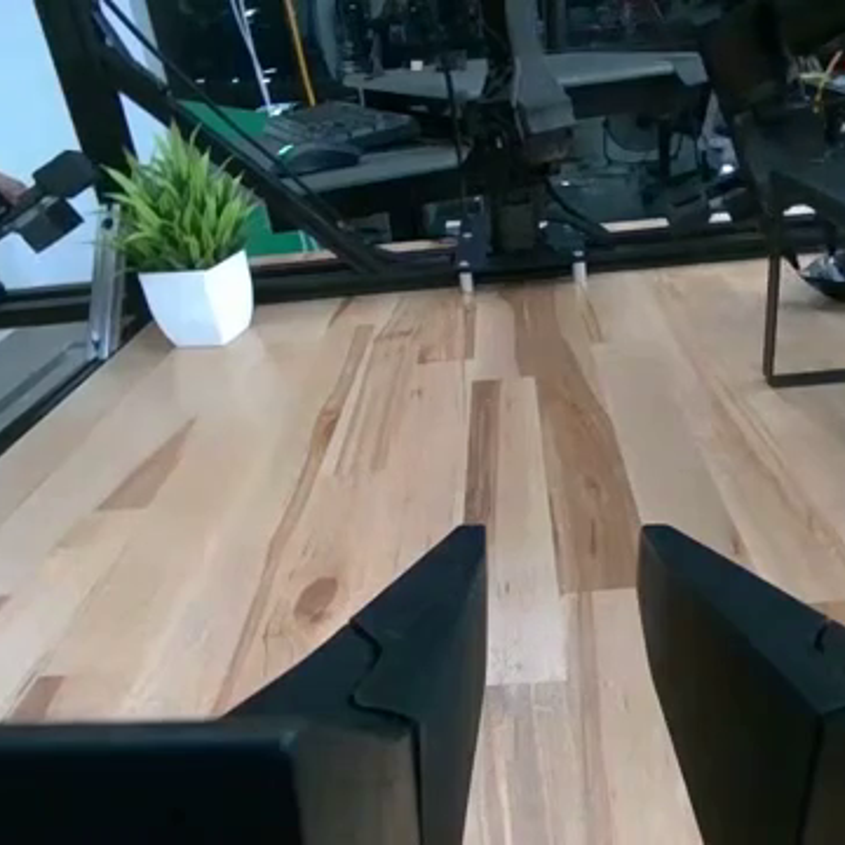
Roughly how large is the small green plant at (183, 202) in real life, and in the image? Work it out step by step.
Real size ≈ 10.1 cm
Edges: (117, 243), (229, 175)
Size in pixels = √((229 - 117)² + (243 - 175)²) = 131 px
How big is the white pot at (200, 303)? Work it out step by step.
Real size ≈ 8.0 cm
Edges: (153, 315), (251, 294)
Size in pixels = √((251 - 153)² + (315 - 294)²) = 100 px
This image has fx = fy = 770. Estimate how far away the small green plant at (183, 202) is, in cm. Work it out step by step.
Distance = focal length × real size / size in pixels = 770 × 10.1 / 131 = 59.4 cm
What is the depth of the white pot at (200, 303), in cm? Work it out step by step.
Distance = focal length × real size / size in pixels = 770 × 8.0 / 100 = 61.6 cm
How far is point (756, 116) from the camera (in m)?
0.514
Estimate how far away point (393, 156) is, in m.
0.953
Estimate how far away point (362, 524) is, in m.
0.400
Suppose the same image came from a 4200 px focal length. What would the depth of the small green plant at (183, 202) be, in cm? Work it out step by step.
Distance = focal length × real size / size in pixels = 4200 × 10.1 / 131 = 323.8 cm
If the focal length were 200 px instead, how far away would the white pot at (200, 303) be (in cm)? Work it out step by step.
Distance = focal length × real size / size in pixels = 200 × 8.0 / 100 = 16.0 cm
